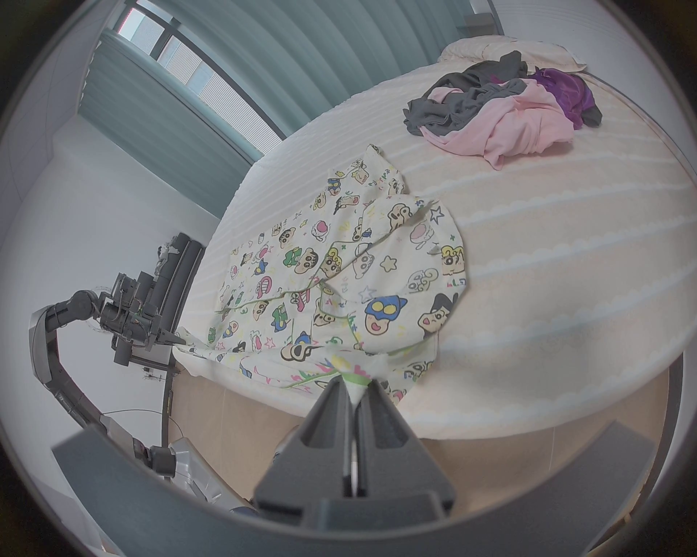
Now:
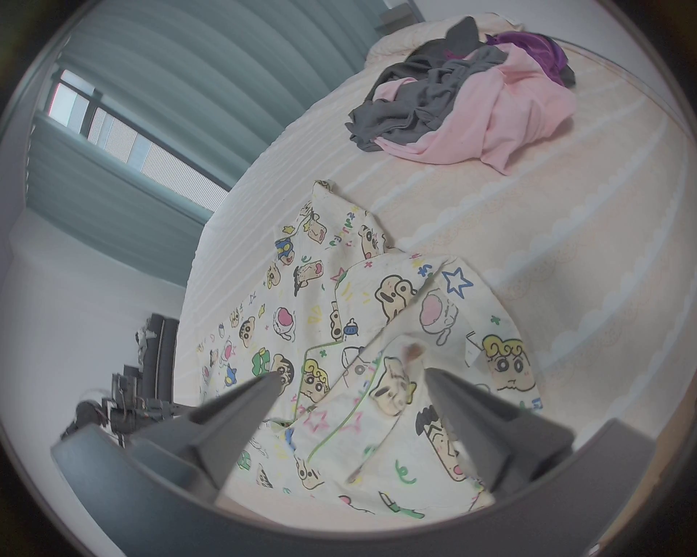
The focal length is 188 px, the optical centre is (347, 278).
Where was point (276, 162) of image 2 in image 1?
[338, 123]
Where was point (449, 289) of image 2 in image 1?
[431, 219]
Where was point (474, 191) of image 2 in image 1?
[470, 174]
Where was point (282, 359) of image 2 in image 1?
[311, 252]
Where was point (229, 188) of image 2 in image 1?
[284, 136]
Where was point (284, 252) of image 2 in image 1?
[333, 187]
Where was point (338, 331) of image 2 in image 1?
[357, 236]
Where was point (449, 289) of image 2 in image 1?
[431, 218]
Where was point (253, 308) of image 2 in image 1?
[296, 221]
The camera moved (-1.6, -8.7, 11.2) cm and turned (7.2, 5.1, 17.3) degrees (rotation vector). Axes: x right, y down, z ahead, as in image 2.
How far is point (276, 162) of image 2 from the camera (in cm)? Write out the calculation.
Match in image 1: (338, 123)
Lens distortion: too large to triangulate
Estimated depth ≈ 62.8 cm
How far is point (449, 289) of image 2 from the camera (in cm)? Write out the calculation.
Match in image 1: (431, 218)
Lens distortion: too large to triangulate
Estimated depth ≈ 14.5 cm
